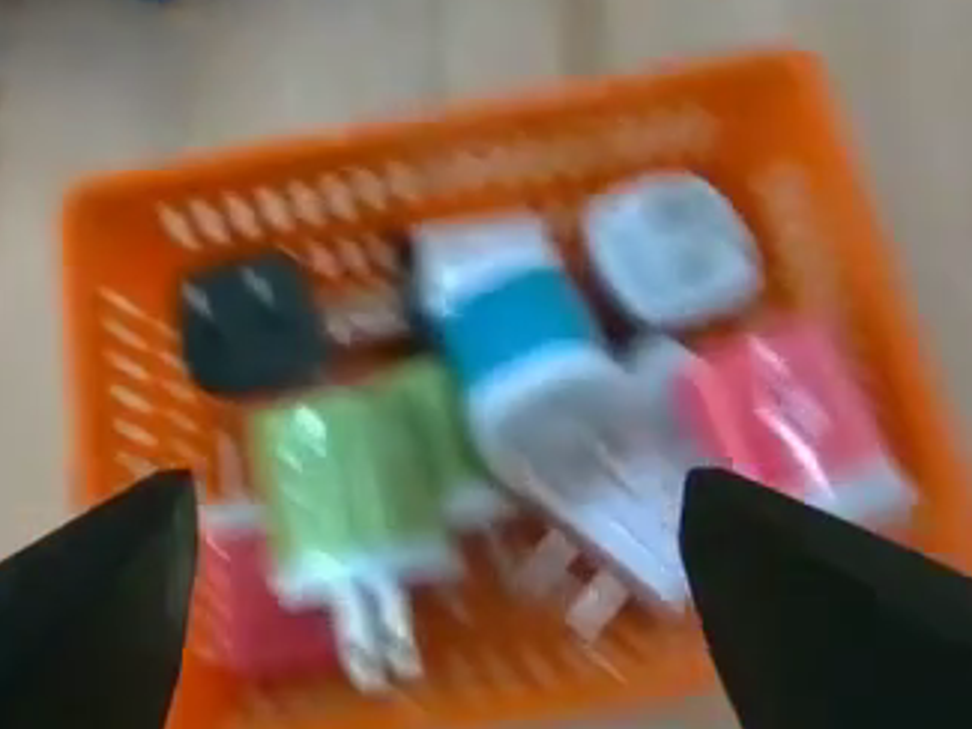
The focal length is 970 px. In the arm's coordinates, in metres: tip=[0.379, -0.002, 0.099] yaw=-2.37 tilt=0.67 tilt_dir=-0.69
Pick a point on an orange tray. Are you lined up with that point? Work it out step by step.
Orange tray: pixel (321, 192)
Where the gripper would land if lowered straight down: (452, 574)
Offset right in the picture ≈ -0.024 m
Offset up in the picture ≈ 0.075 m
Picture right, in the arm's axes = (cos(yaw), sin(yaw)) = (cos(-2.37), sin(-2.37)) = (-0.717, -0.697)
Picture up, in the arm's axes = (-sin(yaw), cos(yaw)) = (0.697, -0.717)
Move = offset right × picture right + offset up × picture up = -0.024 × (-0.717, -0.697) + 0.075 × (0.697, -0.717) = (0.069, -0.037) m
Target = tip + move = (0.379, -0.002) + (0.069, -0.037) = (0.448, -0.039) m
Distance to move = √(0.069² + (-0.037)²) = 0.078 m
Lined up (within 0.02 m)? 0.078 ≥ 0.02, so no
